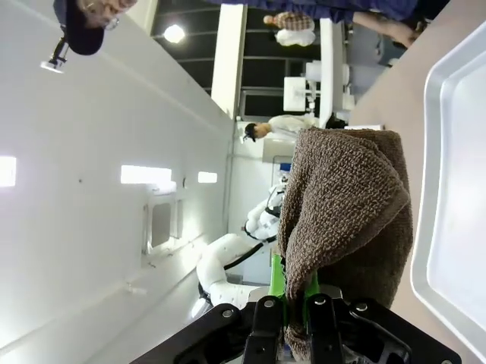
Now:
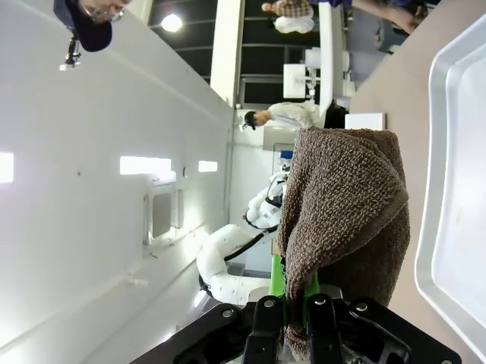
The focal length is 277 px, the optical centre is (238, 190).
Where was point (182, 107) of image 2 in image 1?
[183, 118]
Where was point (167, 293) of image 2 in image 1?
[165, 302]
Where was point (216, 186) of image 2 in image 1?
[215, 197]
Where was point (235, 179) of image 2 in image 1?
[234, 191]
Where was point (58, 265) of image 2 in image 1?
[57, 271]
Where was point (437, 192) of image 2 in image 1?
[431, 199]
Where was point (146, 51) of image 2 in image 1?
[149, 62]
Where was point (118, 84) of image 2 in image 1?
[121, 93]
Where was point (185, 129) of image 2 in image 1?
[186, 140]
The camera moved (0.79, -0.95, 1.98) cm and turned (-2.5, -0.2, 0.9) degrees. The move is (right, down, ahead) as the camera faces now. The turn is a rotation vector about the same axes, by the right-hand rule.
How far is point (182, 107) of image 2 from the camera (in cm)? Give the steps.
Match in image 1: (183, 118)
Lens distortion: small
With the camera's turn undone = (183, 118) rotated by (2.5, 0.2, -0.9) degrees = (182, 106)
Disparity in y = 106 - 107 = -1 px, too small to triangulate
Estimated depth ~ 369.6 cm
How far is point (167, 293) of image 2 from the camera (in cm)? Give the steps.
Match in image 1: (165, 302)
Lens distortion: too large to triangulate
Estimated depth ~ 338.9 cm
